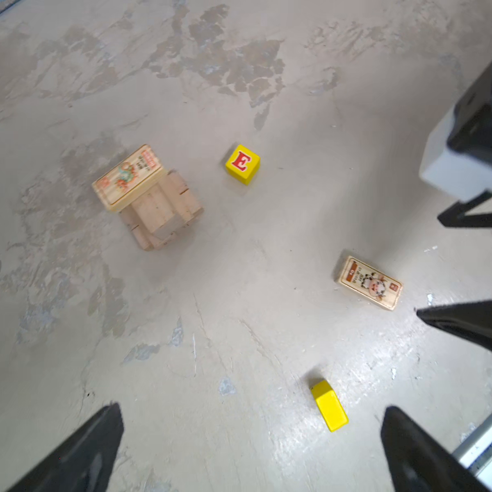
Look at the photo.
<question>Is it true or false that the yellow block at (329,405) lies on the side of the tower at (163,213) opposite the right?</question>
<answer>false</answer>
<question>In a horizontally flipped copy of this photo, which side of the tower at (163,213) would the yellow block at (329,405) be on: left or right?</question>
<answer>left</answer>
